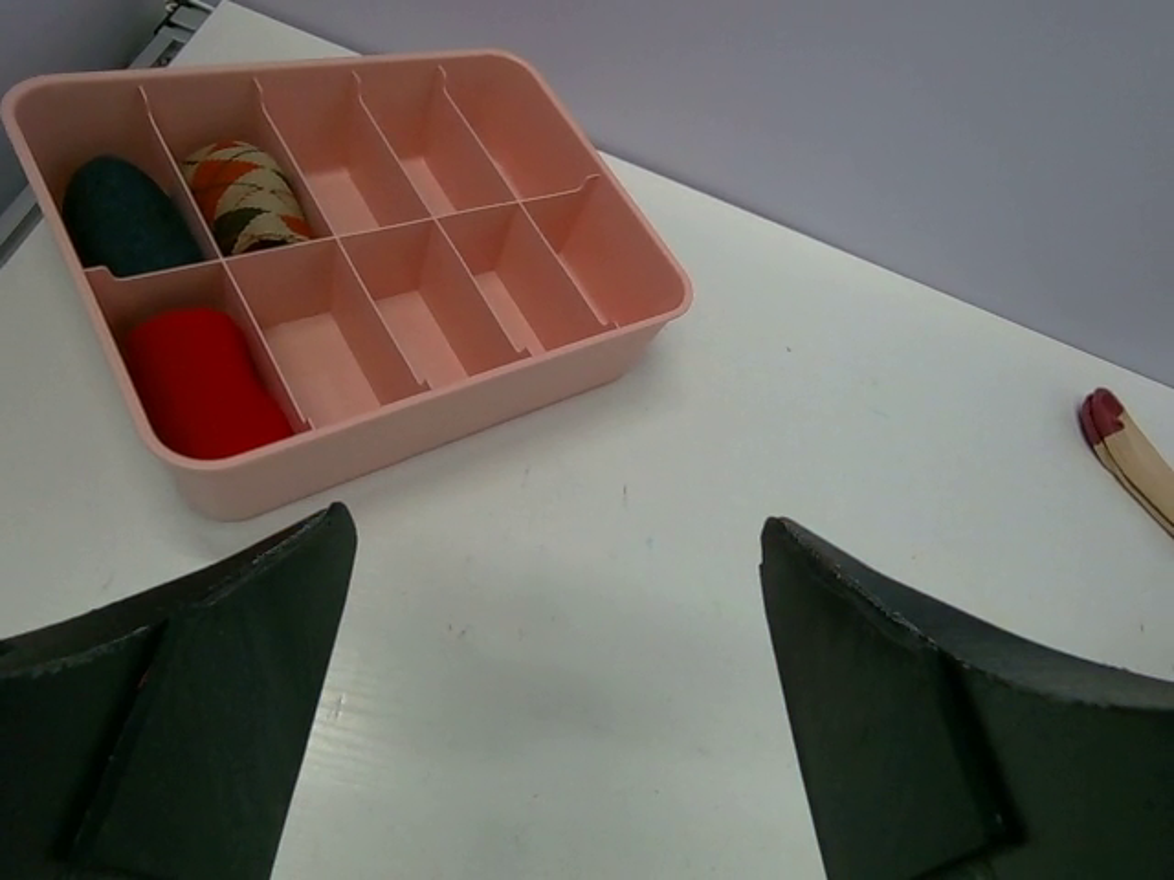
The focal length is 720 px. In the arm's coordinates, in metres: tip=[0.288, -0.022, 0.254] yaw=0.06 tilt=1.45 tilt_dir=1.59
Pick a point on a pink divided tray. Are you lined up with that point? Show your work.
Pink divided tray: pixel (422, 266)
Spot straight below the gripper: (395, 733)
Error right in the picture ≈ -0.029 m (as if seen from straight overhead; perspective puts the point's pixel right of the landing spot)
Error up in the picture ≈ 0.264 m
Picture right, in the arm's axes = (cos(yaw), sin(yaw)) = (cos(0.06), sin(0.06)) = (0.998, 0.060)
Picture up, in the arm's axes = (-sin(yaw), cos(yaw)) = (-0.060, 0.998)
Move = error right × picture right + error up × picture up = -0.029 × (0.998, 0.060) + 0.264 × (-0.060, 0.998) = (-0.045, 0.262) m
Target = tip + move = (0.288, -0.022) + (-0.045, 0.262) = (0.243, 0.240) m
Length of the move = √((-0.045)² + 0.262²) = 0.266 m
Lined up (within 0.02 m)? 0.266 ≥ 0.02, so no
